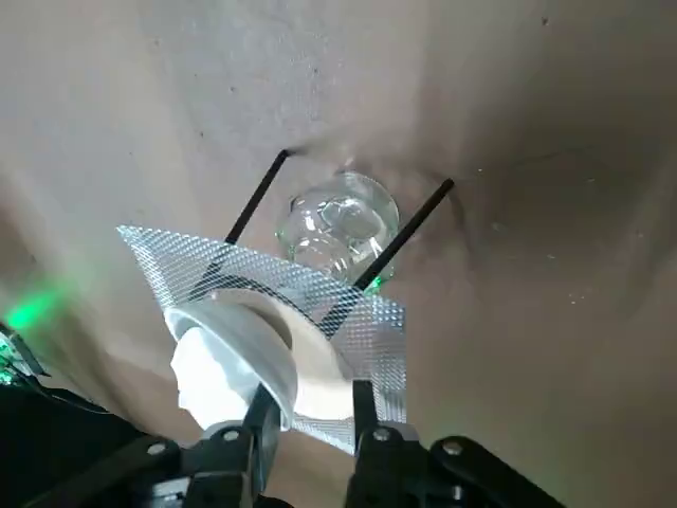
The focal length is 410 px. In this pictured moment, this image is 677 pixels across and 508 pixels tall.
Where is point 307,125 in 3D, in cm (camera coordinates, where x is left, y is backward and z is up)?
(2.0, -25.4, 8.1)

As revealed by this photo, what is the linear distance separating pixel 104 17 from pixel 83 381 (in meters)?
0.812

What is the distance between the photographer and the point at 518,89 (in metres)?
0.193

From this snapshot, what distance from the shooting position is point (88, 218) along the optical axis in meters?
0.436

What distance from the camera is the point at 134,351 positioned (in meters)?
0.617

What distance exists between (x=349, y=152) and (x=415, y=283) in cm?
10.5

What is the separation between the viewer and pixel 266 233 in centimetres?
33.0

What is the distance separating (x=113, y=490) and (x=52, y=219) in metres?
0.487

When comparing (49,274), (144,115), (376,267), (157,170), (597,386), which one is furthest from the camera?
(49,274)

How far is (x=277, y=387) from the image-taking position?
0.140m

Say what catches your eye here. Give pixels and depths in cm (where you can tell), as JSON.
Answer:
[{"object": "small clear glass vessel", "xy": [339, 228]}, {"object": "mesh stand", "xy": [264, 279]}, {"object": "crucible", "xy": [238, 349], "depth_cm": 14.2}]

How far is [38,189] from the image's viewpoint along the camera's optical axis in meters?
0.443

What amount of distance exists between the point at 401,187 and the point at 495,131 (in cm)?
6.4

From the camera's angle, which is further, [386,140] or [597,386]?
[597,386]

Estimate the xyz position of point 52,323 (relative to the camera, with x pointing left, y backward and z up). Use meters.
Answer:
(0.496, -0.700, -0.116)

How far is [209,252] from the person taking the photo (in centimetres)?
15.6

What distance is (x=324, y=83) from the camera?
23.2 cm

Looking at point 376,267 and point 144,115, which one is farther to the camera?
point 144,115
